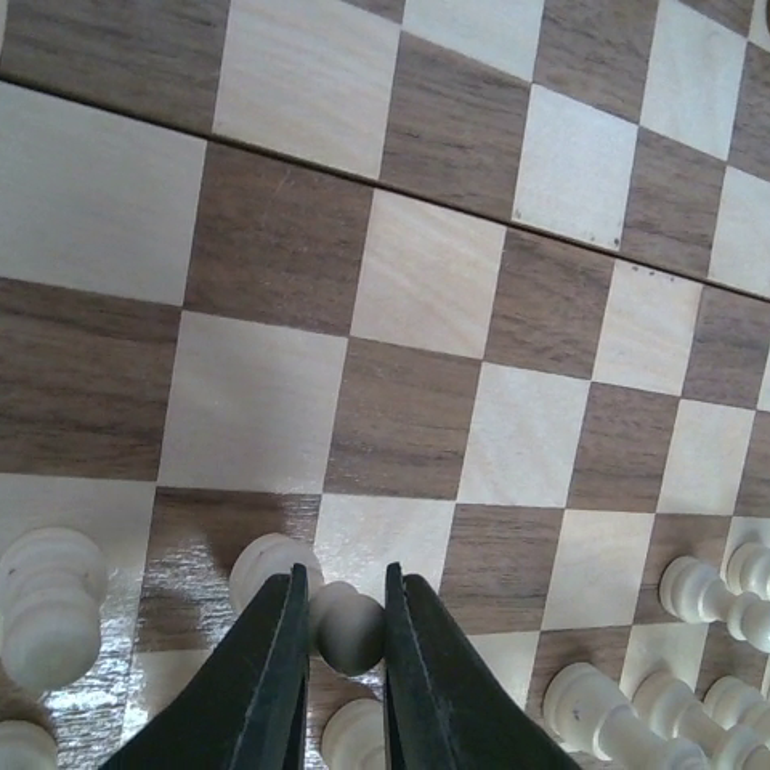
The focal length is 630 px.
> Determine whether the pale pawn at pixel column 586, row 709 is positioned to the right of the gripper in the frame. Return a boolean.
true
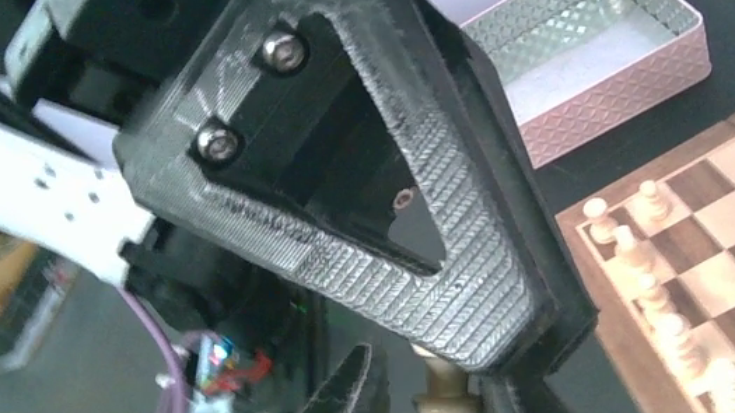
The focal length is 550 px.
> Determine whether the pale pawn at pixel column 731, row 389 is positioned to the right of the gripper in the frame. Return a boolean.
true
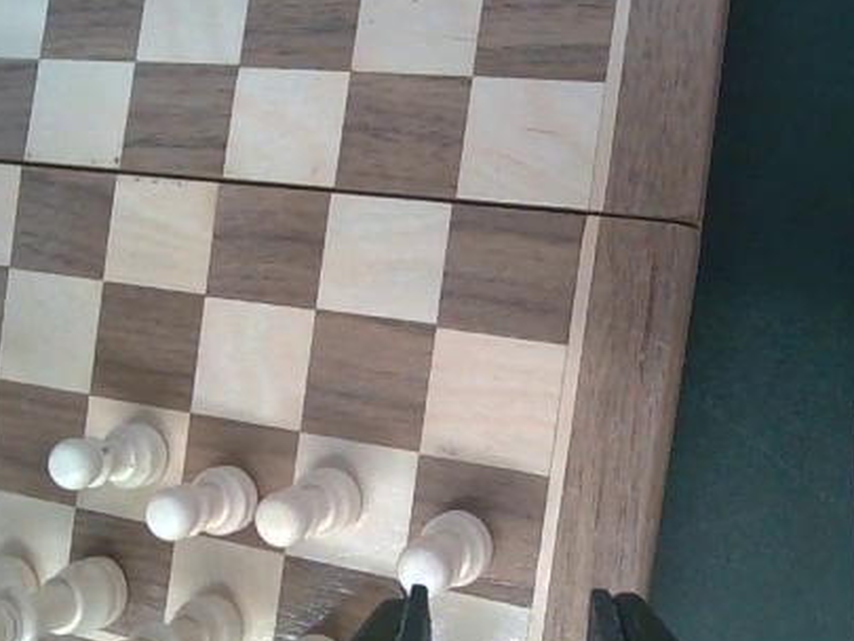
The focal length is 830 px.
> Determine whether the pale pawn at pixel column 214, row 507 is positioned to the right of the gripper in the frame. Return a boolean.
false
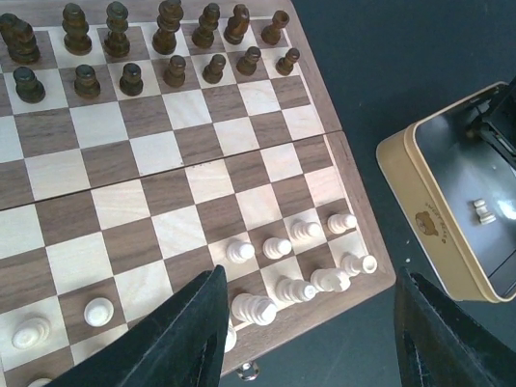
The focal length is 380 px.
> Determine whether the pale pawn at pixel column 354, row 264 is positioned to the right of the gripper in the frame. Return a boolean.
true
